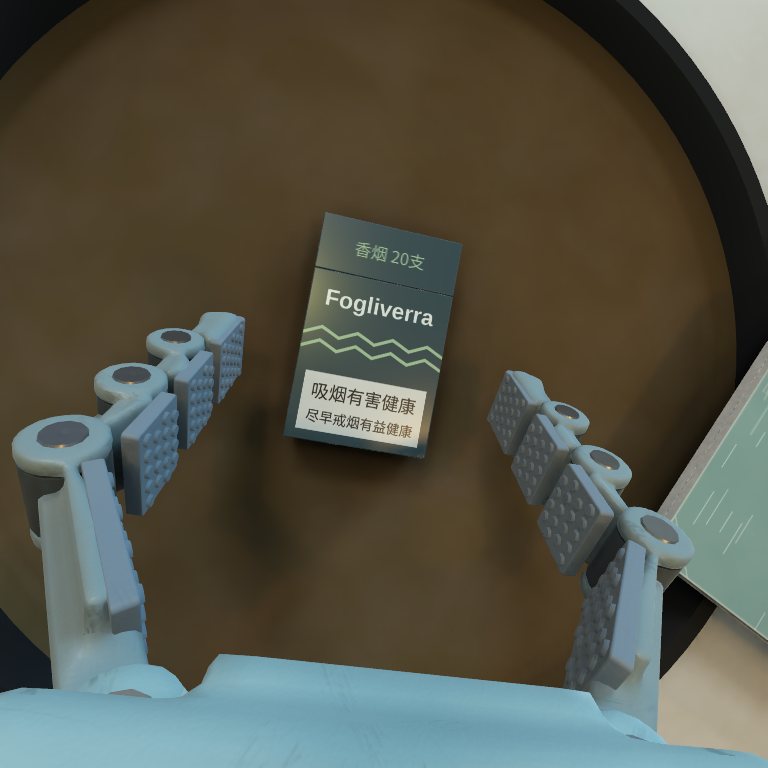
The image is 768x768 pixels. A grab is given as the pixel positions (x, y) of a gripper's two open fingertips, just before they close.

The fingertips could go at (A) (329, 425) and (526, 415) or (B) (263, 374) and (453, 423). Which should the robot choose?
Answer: B

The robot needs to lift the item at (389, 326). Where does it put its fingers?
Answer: [[278, 323], [457, 359]]

